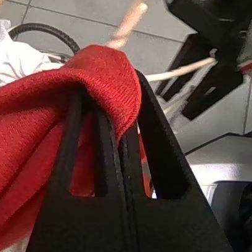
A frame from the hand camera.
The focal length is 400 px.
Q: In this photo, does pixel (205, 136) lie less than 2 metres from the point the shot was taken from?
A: yep
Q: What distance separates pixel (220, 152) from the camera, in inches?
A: 29.8 inches
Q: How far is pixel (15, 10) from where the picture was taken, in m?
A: 1.037 metres
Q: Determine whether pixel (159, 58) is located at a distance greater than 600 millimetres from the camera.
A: yep
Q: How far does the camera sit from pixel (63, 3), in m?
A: 1.062 metres
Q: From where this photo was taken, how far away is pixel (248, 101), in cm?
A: 103.8 centimetres
